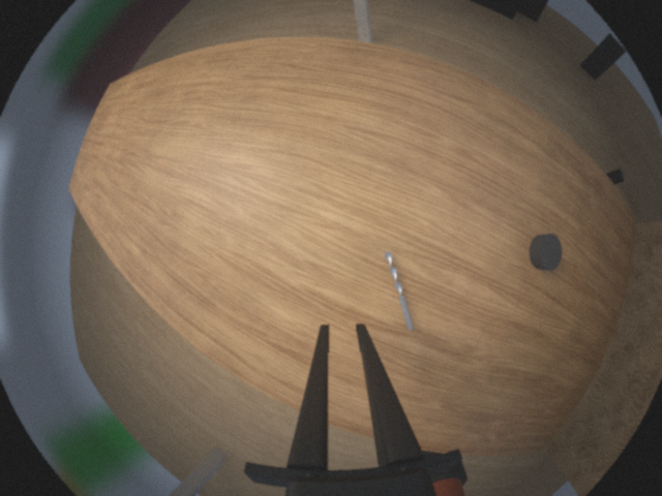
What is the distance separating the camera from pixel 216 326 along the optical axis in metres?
0.247

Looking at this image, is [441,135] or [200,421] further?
[200,421]

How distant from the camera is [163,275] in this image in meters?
0.268

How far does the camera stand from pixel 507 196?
0.606 ft

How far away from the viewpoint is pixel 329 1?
106.7cm

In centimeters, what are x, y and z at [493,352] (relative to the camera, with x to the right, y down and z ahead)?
(18.6, 12.0, 18.5)

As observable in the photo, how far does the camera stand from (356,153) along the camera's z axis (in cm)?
21.6

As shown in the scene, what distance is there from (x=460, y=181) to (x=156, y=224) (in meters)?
0.418

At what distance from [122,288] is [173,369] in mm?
934

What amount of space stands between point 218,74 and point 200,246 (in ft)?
0.957

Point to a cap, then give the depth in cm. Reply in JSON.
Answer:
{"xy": [545, 252], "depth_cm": 15.6}

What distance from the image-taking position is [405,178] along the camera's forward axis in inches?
8.15

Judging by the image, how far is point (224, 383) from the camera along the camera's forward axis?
117.2 centimetres

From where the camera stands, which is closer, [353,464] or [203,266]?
[203,266]

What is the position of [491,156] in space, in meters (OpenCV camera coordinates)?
(0.181, -0.103, 0.188)

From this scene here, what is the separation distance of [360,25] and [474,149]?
4.613 feet

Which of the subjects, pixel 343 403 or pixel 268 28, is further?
pixel 268 28

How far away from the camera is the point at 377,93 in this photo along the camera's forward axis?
0.212 meters
